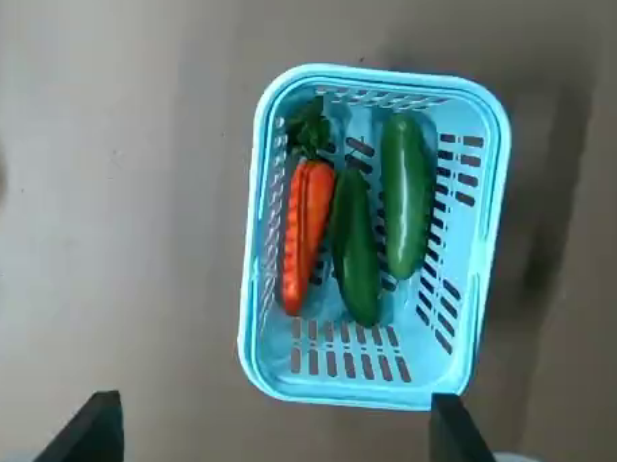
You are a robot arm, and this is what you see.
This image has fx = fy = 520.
1. How far do the fingertips need to slide left or right to match up with the carrot at (311, 189)?
1.0 centimetres to the right
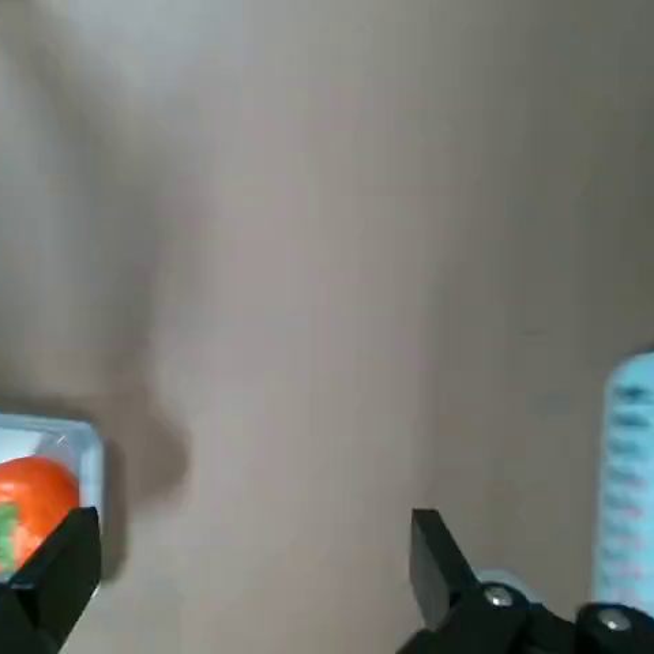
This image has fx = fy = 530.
2. How far do the fingertips need to slide left or right to match up with the tomato?
16.8 centimetres to the left
